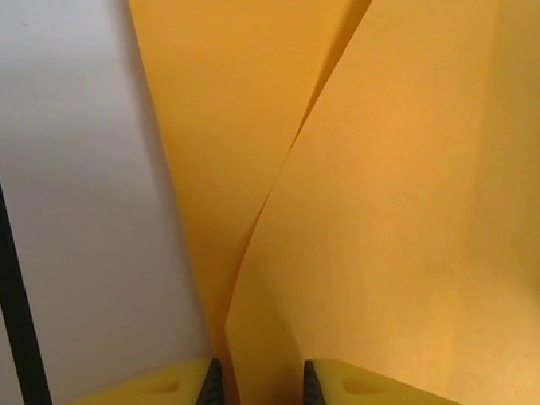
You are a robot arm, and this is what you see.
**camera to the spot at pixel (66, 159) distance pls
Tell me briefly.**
The camera is 84 millimetres from the spot at pixel (66, 159).

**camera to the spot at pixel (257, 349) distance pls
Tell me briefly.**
The camera is 94 millimetres from the spot at pixel (257, 349).

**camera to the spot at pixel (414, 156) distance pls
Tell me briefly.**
The camera is 104 millimetres from the spot at pixel (414, 156).

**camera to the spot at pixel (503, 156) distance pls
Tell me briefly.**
The camera is 112 millimetres from the spot at pixel (503, 156).

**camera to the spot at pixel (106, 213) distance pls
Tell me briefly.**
The camera is 87 millimetres from the spot at pixel (106, 213).

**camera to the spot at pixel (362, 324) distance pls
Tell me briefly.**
The camera is 100 millimetres from the spot at pixel (362, 324).

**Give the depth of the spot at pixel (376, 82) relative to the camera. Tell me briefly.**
I'd estimate 100 millimetres.

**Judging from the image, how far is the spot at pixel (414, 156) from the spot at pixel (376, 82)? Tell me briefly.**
Roughly 16 millimetres in a straight line.

